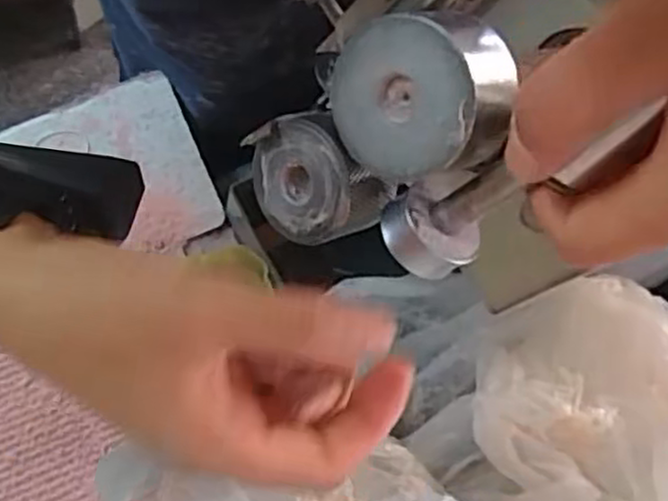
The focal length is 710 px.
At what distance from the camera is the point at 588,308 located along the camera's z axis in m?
0.419

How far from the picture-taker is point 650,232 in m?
0.198

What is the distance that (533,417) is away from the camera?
376mm

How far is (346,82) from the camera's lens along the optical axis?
24.3 centimetres

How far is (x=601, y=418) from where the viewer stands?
377 millimetres

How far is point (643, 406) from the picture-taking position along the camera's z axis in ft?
1.260

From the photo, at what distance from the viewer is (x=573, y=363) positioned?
41.1 centimetres

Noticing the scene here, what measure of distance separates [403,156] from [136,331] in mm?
101

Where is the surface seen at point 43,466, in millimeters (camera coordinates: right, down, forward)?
(-223, 164, 526)

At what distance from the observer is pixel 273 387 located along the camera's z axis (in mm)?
265

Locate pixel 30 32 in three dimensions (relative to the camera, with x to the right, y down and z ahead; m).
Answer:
(-0.634, -0.454, 1.357)

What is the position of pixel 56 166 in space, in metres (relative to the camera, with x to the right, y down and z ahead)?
(-0.110, -0.033, 0.263)

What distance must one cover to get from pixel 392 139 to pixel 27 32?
53.26 inches

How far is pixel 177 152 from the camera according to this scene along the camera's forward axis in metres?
0.600

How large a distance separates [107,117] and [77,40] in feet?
3.089
